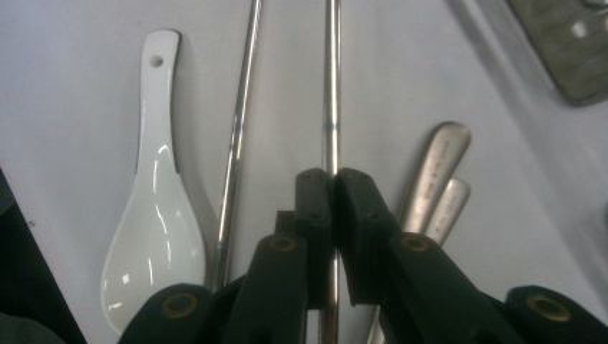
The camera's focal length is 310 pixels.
Q1. What's the camera's distance to the spot at pixel (352, 311)?
A1. about 13.8 cm

Q2. Where along the depth axis is the spot at pixel (154, 230), counting from the camera?
A2. about 13.5 cm

Q3. How big is the depth gap between the spot at pixel (243, 211) and the spot at pixel (372, 293)?
A3. about 7.0 cm

Q4. How far off is the spot at pixel (260, 50) from whoever took this picture?
A4. about 14.8 cm

Q5. Please report the distance between the lens and the spot at pixel (121, 205).
A5. about 14.5 cm

Q6. From the camera, how far is the spot at pixel (88, 36)?
A6. about 14.8 cm

